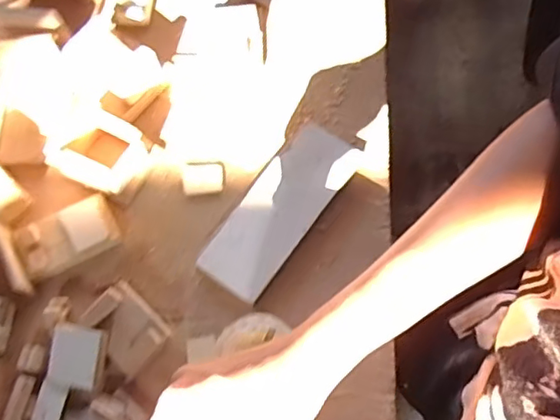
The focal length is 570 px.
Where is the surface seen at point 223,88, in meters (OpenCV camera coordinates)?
(-0.062, -0.133, 0.620)

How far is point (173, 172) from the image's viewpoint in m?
0.583

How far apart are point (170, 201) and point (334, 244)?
171 mm

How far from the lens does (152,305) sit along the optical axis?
0.535 m

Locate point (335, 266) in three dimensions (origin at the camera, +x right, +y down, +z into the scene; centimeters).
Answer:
(5.3, 5.5, 55.0)

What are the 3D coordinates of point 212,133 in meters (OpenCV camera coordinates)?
(-0.072, -0.081, 0.605)

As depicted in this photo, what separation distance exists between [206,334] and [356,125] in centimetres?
26.4

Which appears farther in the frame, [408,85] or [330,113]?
[408,85]

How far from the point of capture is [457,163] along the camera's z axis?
1394mm

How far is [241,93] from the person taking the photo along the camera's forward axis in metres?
0.621

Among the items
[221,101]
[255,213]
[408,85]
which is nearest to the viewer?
[255,213]

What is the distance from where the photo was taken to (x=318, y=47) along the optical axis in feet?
2.097

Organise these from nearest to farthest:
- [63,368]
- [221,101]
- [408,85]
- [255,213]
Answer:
1. [63,368]
2. [255,213]
3. [221,101]
4. [408,85]

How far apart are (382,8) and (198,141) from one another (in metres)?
0.263

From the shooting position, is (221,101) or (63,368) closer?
(63,368)

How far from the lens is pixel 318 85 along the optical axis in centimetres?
62.3

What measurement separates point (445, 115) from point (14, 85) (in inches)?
48.89

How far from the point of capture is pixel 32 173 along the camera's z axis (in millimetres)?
582

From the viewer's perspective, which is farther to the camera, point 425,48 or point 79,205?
point 425,48

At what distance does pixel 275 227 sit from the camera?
553 millimetres

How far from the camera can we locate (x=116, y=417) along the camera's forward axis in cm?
49.1

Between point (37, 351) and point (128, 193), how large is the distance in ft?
0.552

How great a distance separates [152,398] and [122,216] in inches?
7.00
